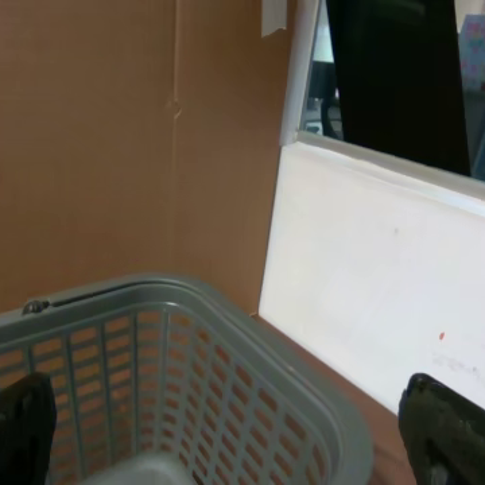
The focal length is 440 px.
distance, fingertips to the grey basket seen at (182, 383): 0.419 metres
